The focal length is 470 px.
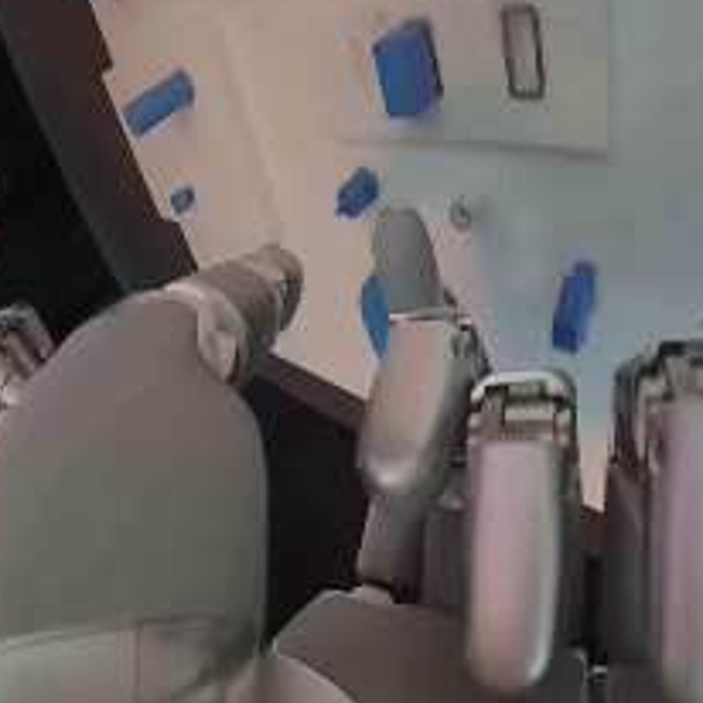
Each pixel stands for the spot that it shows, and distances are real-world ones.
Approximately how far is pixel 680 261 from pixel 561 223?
44 mm

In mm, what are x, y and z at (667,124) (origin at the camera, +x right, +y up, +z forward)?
(93, 53, 112)

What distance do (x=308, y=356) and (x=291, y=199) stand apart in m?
0.119

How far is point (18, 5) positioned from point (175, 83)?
1.029 feet

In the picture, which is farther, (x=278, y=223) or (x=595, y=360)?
(x=278, y=223)

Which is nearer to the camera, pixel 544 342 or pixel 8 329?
pixel 544 342

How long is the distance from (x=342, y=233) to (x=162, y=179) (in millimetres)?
159

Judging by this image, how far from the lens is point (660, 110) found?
11.1 cm

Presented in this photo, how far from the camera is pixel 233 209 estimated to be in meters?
0.276

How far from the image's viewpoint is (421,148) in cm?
17.7

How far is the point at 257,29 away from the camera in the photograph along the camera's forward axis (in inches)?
7.50

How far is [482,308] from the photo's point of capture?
206 mm

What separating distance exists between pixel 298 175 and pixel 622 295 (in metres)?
0.162

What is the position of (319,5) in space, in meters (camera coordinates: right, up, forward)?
(-0.012, 0.107, 0.160)

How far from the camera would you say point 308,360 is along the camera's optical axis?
34.9cm

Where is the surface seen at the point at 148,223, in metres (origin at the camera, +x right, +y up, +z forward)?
(-0.197, 0.099, 0.419)

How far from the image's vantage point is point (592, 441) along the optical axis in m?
0.206

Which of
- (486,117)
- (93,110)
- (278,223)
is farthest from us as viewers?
(93,110)

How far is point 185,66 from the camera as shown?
0.223m

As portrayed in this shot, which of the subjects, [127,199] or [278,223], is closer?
[278,223]

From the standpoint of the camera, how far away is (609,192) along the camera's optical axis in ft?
0.449

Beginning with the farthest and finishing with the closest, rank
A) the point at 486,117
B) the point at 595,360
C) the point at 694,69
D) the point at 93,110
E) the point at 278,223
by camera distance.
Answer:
the point at 93,110
the point at 278,223
the point at 595,360
the point at 486,117
the point at 694,69

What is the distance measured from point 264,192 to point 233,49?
68mm
